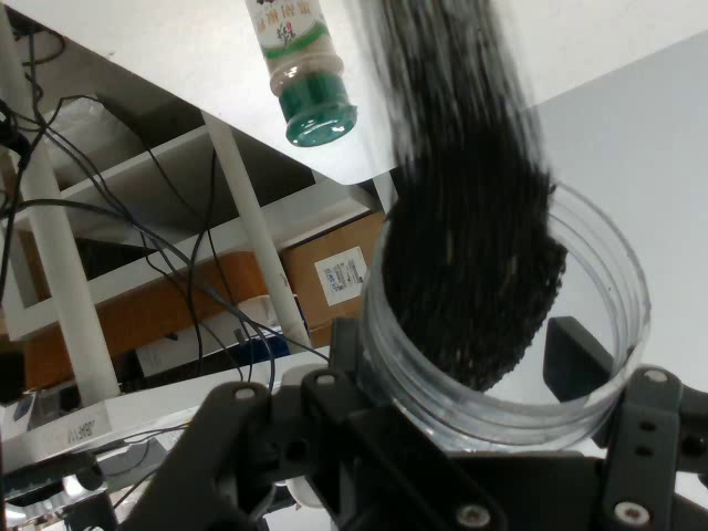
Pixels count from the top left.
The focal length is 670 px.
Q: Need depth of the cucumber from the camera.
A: No cucumber in this image.
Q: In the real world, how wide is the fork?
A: Not in frame.
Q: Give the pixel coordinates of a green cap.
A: (316,108)
